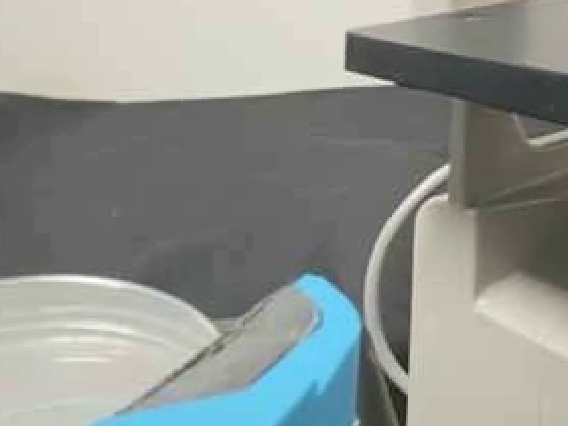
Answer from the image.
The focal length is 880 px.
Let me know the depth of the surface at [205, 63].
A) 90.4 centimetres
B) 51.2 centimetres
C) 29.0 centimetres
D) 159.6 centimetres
A)
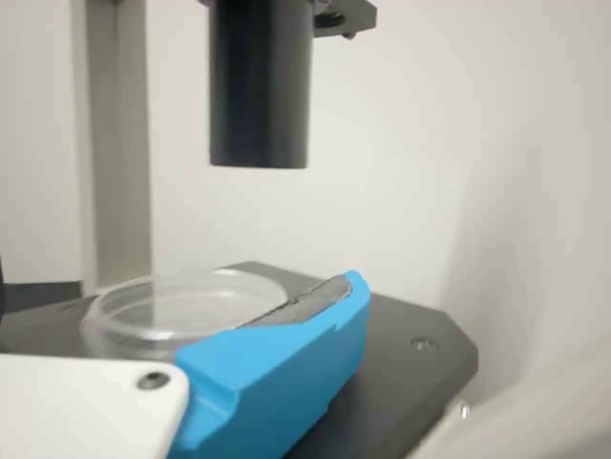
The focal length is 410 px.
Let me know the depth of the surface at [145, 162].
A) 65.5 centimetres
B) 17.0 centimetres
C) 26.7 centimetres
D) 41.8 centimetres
C)
